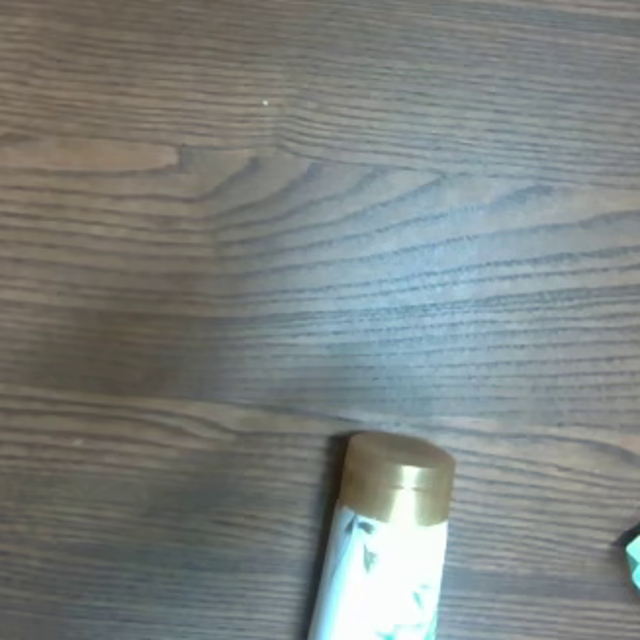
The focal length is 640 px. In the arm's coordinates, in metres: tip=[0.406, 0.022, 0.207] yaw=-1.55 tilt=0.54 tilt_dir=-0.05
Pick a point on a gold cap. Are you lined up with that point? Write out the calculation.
Gold cap: at (396, 470)
Spot straight below the gripper: (288, 396)
Offset right in the image ≈ 0.044 m
Offset up in the image ≈ -0.026 m
Image right, in the arm's axes = (cos(yaw), sin(yaw)) = (cos(-1.55), sin(-1.55)) = (0.021, -1.000)
Image up, in the arm's axes = (-sin(yaw), cos(yaw)) = (1.000, 0.021)
Move = offset right · image right + offset up · image up = 0.044 · (0.021, -1.000) + (-0.026) · (1.000, 0.021) = (-0.025, -0.045) m
Goal = tip + move = (0.406, 0.022) + (-0.025, -0.045) = (0.381, -0.023) m
Length of the move = √((-0.025)² + (-0.045)²) = 0.051 m
Lined up (within 0.02 m)? 0.051 ≥ 0.02, so no
